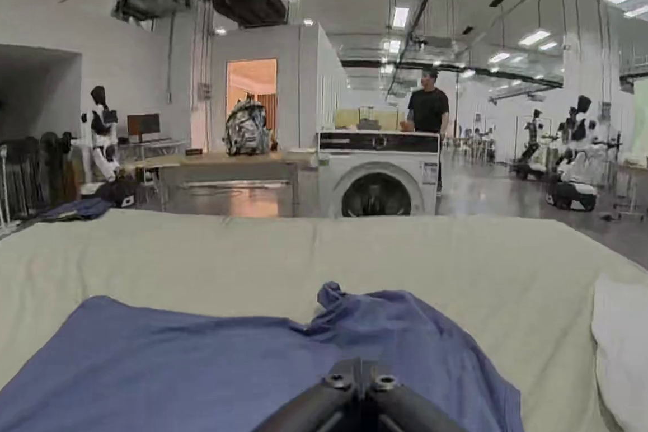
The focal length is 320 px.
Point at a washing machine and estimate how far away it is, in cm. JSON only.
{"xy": [369, 172], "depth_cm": 152.7}
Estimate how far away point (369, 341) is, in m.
0.403
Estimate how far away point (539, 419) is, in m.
0.272
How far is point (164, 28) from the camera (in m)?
4.885
